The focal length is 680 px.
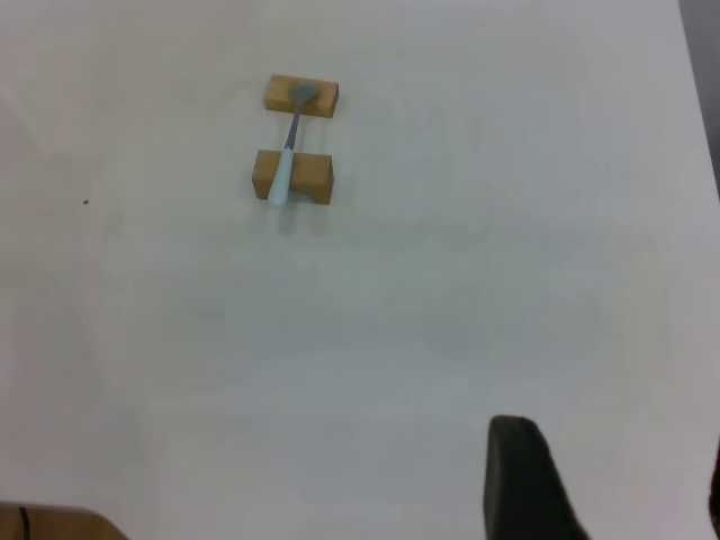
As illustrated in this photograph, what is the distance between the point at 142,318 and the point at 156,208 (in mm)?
99

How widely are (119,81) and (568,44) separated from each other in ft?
1.35

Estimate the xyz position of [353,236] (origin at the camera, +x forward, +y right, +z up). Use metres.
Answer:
(0.544, 0.000, 0.031)

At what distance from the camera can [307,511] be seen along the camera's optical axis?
1.463 feet

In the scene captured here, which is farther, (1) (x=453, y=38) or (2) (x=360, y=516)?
(1) (x=453, y=38)

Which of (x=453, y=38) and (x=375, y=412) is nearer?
(x=375, y=412)

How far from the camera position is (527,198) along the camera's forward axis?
1.830ft

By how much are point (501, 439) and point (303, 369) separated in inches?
15.23

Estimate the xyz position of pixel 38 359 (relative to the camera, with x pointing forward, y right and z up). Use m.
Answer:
(0.500, -0.228, -0.060)

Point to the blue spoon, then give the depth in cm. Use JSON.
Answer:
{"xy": [286, 153], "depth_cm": 54.9}

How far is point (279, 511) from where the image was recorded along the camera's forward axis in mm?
446

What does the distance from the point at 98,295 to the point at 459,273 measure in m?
0.28

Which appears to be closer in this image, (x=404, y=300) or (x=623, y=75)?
(x=404, y=300)

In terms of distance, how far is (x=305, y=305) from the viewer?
517 mm

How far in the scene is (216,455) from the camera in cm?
46.4

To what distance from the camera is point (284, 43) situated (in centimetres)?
64.6

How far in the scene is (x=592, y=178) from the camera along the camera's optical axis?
1.858ft

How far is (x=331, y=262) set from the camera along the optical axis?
0.53m
